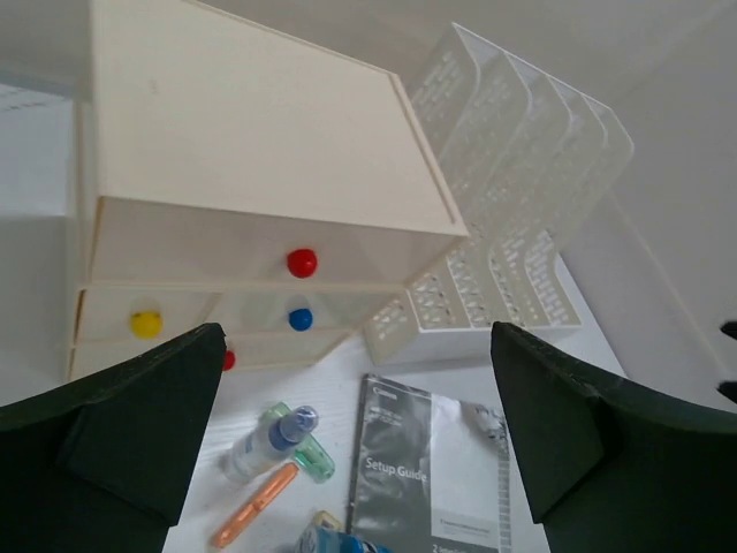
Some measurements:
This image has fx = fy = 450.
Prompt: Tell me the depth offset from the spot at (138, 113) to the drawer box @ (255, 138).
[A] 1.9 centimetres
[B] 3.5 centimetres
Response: [B]

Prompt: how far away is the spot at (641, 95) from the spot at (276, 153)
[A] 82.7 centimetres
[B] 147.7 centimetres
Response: [A]

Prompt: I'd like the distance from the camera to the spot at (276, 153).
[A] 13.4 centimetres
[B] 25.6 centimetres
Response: [B]

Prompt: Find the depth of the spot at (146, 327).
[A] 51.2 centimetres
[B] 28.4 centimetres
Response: [B]

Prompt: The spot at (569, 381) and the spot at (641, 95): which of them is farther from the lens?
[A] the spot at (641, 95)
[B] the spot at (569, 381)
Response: [A]

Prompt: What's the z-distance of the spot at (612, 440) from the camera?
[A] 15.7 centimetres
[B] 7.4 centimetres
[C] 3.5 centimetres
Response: [B]

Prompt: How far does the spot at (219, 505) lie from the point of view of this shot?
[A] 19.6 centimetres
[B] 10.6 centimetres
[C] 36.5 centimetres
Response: [C]

